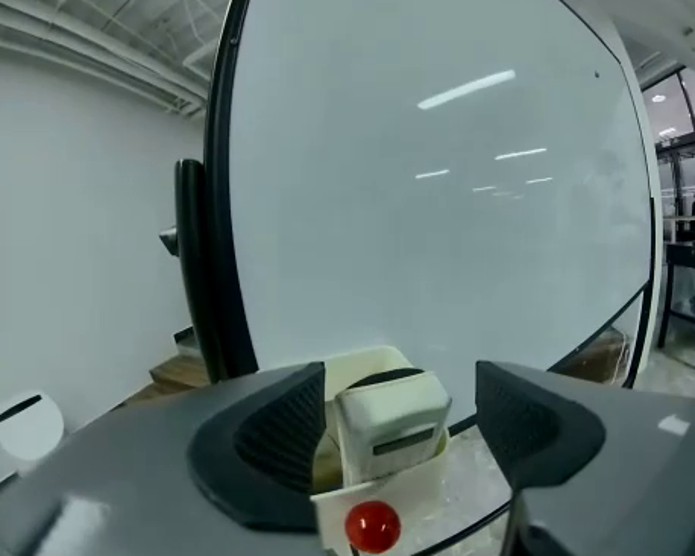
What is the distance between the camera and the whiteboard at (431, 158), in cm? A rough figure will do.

19

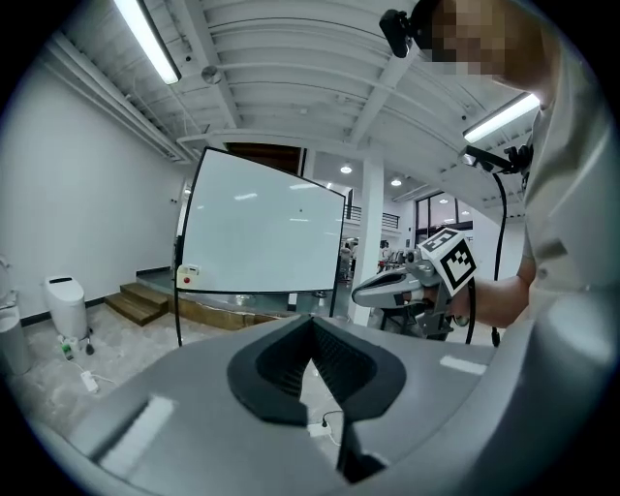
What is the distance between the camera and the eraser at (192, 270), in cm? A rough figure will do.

64

